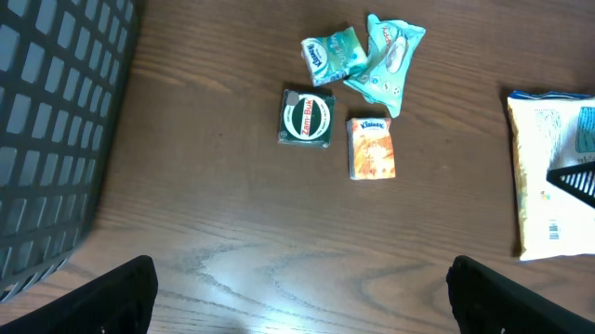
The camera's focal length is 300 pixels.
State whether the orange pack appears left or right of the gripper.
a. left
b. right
b. right
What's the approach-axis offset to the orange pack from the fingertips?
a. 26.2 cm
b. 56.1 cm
a. 26.2 cm
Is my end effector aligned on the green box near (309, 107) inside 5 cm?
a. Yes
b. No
a. Yes
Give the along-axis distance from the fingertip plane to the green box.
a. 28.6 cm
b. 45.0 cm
a. 28.6 cm
